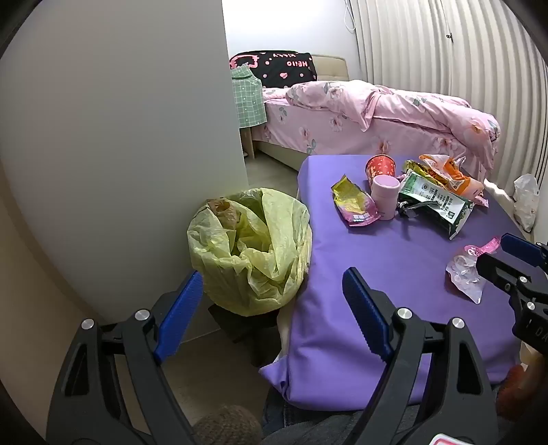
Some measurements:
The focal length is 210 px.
I'm trying to tell which is farther from the camera, the spot at pixel 361,349 or the spot at pixel 323,145. the spot at pixel 323,145
how far away is the spot at pixel 236,68 from the camera in this shot 65.5 inches
Distance of the spot at pixel 376,76 from the lens? 84.5 inches
How far back from the lens is the spot at pixel 328,96? 34.5 inches
